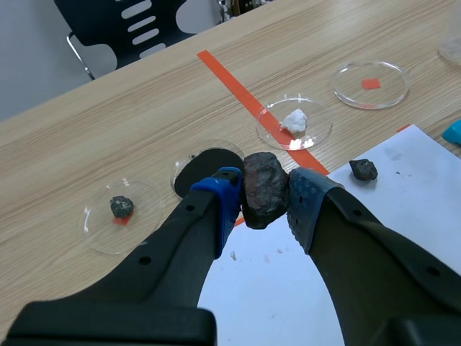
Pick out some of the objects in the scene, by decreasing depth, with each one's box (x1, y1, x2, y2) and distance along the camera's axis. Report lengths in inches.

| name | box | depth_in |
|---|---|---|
| black chair | [54, 0, 194, 80] | 35.2 |
| orange square sticker | [362, 78, 381, 90] | 14.6 |
| clear petri dish | [333, 61, 410, 110] | 14.5 |
| clear petri dish | [256, 94, 333, 151] | 13.7 |
| black round disc | [174, 148, 243, 198] | 13.2 |
| white rock | [282, 109, 307, 133] | 13.2 |
| clear petri dish | [170, 140, 244, 198] | 13.1 |
| orange tape strip | [197, 50, 329, 174] | 12.5 |
| clear petri dish | [81, 178, 163, 254] | 12.0 |
| white sheet of paper | [199, 125, 461, 346] | 9.6 |
| blue plastic object | [191, 167, 243, 259] | 4.9 |

